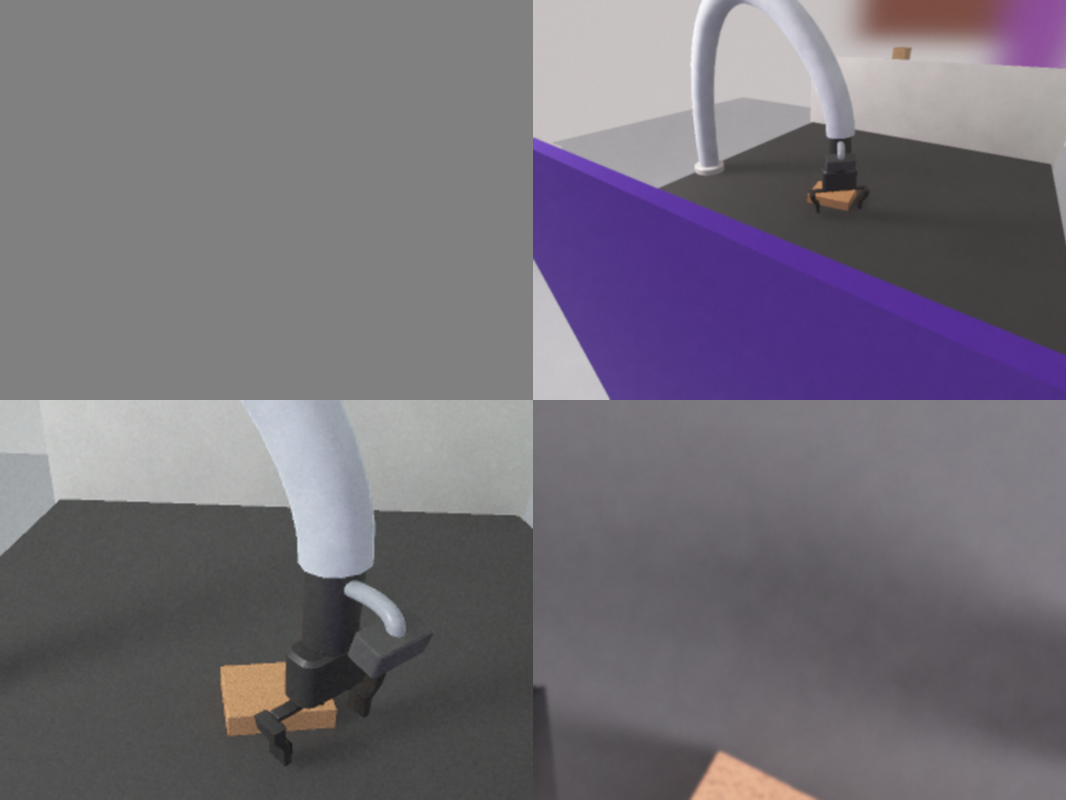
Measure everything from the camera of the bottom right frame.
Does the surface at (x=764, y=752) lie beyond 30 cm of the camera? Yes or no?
No
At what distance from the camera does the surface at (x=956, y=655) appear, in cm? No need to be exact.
17 cm
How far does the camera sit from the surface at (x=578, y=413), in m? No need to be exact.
0.17 m
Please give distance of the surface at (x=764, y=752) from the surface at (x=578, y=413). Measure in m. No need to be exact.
0.06 m
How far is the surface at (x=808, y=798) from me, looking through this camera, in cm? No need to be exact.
18 cm
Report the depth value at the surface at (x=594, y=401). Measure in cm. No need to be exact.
16 cm
